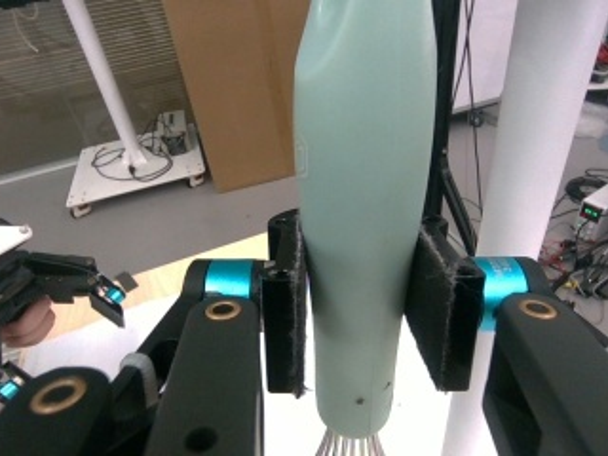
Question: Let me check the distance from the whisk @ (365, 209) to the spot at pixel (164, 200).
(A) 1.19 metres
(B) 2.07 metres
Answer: (B)

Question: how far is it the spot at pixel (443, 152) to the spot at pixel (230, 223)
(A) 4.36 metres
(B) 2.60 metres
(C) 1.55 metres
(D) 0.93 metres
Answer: (D)

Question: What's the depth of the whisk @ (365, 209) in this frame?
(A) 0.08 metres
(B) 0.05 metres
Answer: (A)

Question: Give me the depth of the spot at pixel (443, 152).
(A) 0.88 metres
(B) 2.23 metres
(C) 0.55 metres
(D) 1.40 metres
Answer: (D)

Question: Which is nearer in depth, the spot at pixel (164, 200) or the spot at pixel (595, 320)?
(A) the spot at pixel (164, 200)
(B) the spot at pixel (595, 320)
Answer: (B)

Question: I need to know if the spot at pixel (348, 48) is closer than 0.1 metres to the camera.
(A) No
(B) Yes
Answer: (B)

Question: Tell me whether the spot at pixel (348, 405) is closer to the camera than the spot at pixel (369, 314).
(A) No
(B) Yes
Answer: (A)

